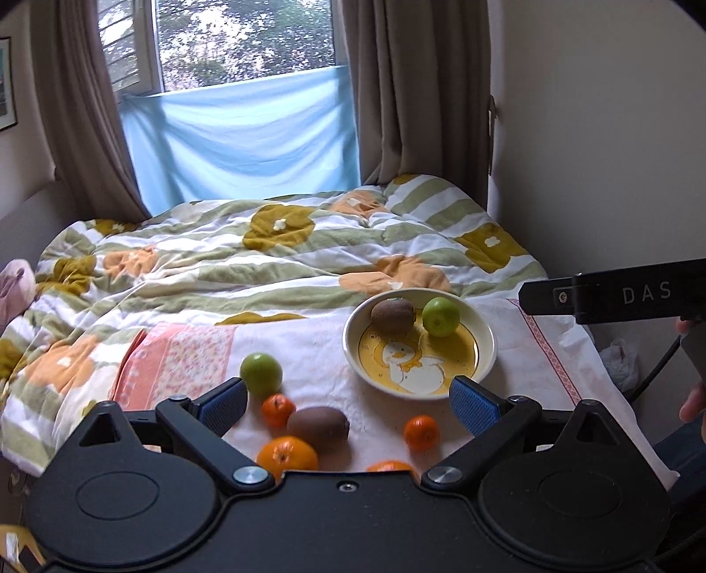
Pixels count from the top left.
Is the green fruit located at <440, 315> narrow enough to fit in a gripper that opens to 30 mm? Yes or no?
No

Would the brown kiwi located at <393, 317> turn out too wide for fingers spreading to 90 mm? Yes or no?
No

Hey, how would you shift the green fruit located at <440, 315> so it ends up where the brown kiwi located at <393, 317> is? Use the camera's left/right, up/down and forward/back. Report lengths in mm.
left by 59; down by 3; forward by 21

